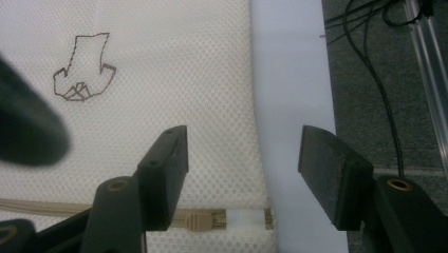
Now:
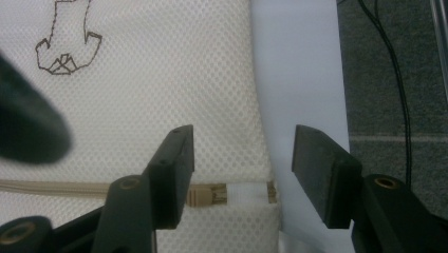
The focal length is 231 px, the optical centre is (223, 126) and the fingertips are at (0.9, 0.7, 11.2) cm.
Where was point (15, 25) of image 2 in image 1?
[37, 55]
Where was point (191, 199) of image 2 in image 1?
[192, 224]
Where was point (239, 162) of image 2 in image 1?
[238, 189]
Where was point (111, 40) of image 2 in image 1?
[124, 72]
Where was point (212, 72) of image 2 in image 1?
[216, 105]
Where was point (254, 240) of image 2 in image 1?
out of view
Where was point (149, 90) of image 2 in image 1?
[157, 118]
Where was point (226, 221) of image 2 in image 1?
[225, 246]
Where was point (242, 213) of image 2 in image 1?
[241, 238]
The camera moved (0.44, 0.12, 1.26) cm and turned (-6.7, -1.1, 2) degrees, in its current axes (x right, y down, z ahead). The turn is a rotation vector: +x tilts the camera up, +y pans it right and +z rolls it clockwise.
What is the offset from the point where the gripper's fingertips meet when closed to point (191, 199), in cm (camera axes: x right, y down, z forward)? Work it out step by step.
In image 1: (192, 224)
Lens distortion: small
Without the rotation = (192, 224) rotated by (6.7, 1.1, -2) degrees = (201, 194)
Parallax in x = 201 − 191 = 10 px
Pixels from centre = 201 − 223 = -22 px
Depth = (focal length × move right − pixels from centre × move ahead) ÷ parallax = (231 × 0.44 − (-22) × 1.26) ÷ 10 = (101.64 − (-27.72)) ÷ 10 = 129.36 ÷ 10 = 12.9 cm
Right of the camera = (x − centre x) × depth ÷ focal length = (191 − 223) × 12.9 ÷ 231 = -1.8 cm
Down from the camera = (y − centre y) × depth ÷ focal length = (199 − 126) × 12.9 ÷ 231 = 4.1 cm
From the fingertips = (right, down, depth) − fingertips = (-1.8, 4.1, 12.9) − (0.9, 0.7, 11.2) = (-2.7, 3.4, 1.7) cm
If I closed now, would that point be between the fingertips? no
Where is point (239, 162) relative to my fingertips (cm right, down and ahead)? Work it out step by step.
In image 1: (238, 189)
Lens distortion: small
Without the rotation = (238, 189) rotated by (6.7, 1.1, -2) degrees = (244, 160)
Parallax in x = 244 − 239 = 5 px, too small to triangulate
Estimated depth ≈ 13.8 cm
Right of the camera = (x − centre x) × depth ÷ focal length = (239 − 223) × 13.8 ÷ 231 = 1.0 cm
Down from the camera = (y − centre y) × depth ÷ focal length = (162 − 126) × 13.8 ÷ 231 = 2.2 cm
From the fingertips = (right, down, depth) − fingertips = (1.0, 2.2, 13.8) − (0.9, 0.7, 11.2) = (0.1, 1.5, 2.6) cm
If I closed now, would that point be between the fingertips? no
